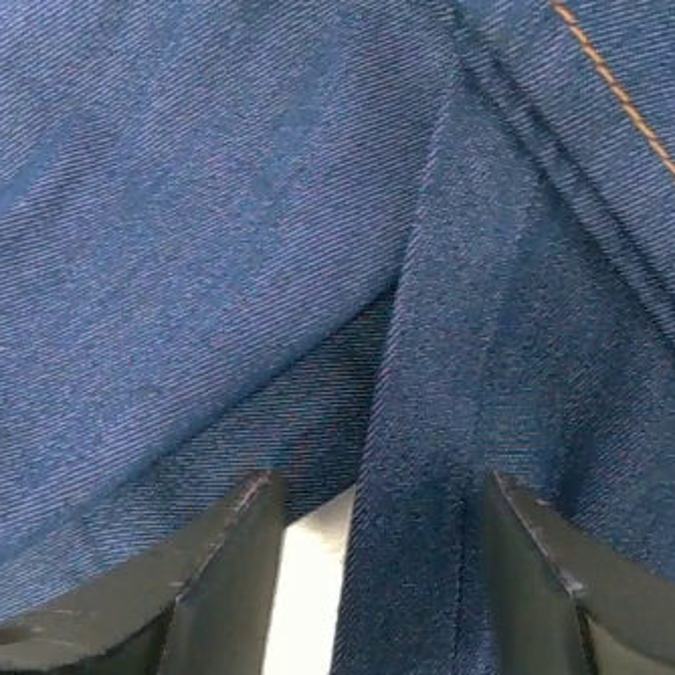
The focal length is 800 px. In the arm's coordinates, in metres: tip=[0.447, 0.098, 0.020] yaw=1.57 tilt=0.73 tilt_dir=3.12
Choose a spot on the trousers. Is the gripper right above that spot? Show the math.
Trousers: pixel (144, 201)
Going straight down, the gripper lands at: (379, 492)
Error right in the image ≈ -0.041 m
Error up in the image ≈ 0.054 m
Image right, in the arm's axes = (cos(yaw), sin(yaw)) = (cos(1.57), sin(1.57)) = (0.001, 1.000)
Image up, in the arm's axes = (-sin(yaw), cos(yaw)) = (-1.000, 0.001)
Move = error right × image right + error up × image up = -0.041 × (0.001, 1.000) + 0.054 × (-1.000, 0.001) = (-0.054, -0.041) m
New position = tip + move = (0.447, 0.098) + (-0.054, -0.041) = (0.393, 0.057) m
Length of the move = √((-0.054)² + (-0.041)²) = 0.068 m
Lined up (within 0.02 m)? 0.068 ≥ 0.02, so no
